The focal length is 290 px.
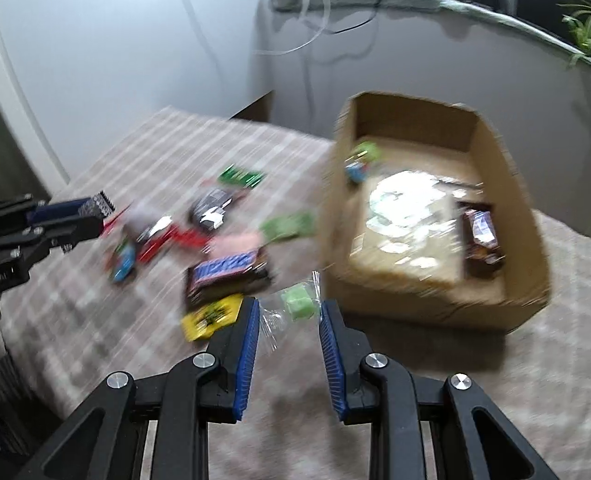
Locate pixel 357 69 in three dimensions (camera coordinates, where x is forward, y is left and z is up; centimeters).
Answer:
(59.6, -15.4, 41.5)

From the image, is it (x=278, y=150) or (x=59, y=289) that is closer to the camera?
(x=59, y=289)

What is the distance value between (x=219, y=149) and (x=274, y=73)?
0.521 m

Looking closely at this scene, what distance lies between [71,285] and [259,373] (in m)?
0.221

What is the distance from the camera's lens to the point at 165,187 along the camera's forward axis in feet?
1.029

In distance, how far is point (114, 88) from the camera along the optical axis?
37.6cm

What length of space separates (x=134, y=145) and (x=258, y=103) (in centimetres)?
52.4

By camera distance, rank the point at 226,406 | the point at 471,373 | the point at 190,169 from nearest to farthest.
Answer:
the point at 226,406
the point at 471,373
the point at 190,169

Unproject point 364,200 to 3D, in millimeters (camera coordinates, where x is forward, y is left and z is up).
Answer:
(218, -55, 31)

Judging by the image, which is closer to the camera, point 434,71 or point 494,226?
point 494,226

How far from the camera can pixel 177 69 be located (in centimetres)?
47.4

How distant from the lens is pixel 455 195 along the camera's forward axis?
0.872 ft

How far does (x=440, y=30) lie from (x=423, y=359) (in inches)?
24.17

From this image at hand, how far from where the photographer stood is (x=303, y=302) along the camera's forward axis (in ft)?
0.416

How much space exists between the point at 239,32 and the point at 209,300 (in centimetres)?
66.0

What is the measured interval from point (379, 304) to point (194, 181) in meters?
0.249

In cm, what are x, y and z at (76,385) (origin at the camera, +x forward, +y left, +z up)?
(16.3, 18.3, -12.5)

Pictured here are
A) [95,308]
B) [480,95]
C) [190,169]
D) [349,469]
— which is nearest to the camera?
[349,469]

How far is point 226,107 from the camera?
2.124ft

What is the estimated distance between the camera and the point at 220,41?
52.7cm

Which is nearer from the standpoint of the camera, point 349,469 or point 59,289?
point 349,469

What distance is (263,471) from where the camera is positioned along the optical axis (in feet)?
0.438

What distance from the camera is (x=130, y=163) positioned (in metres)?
0.360
